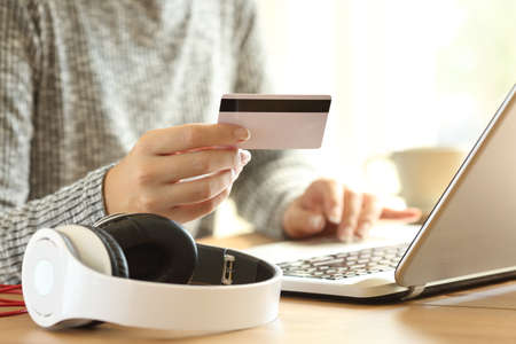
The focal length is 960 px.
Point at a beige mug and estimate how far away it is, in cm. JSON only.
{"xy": [424, 173], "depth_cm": 123.8}
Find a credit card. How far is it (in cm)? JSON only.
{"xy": [278, 119], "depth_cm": 72.8}
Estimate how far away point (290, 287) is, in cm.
77.1
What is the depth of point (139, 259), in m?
0.68
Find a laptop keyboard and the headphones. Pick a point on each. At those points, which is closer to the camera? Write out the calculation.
Laptop keyboard: pixel (345, 264), depth ≈ 83.3 cm
Headphones: pixel (143, 278), depth ≈ 68.3 cm
Compare the depths: 68.3 < 83.3
Closer: headphones
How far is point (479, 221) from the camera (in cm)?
72.3
